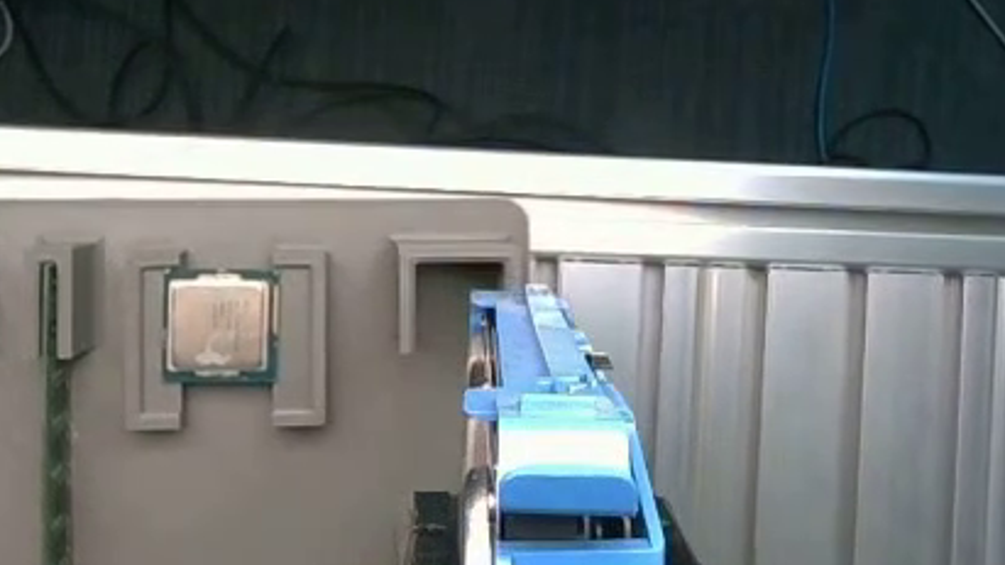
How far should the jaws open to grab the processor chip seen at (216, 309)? 3 cm.
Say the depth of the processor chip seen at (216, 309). 32 cm.
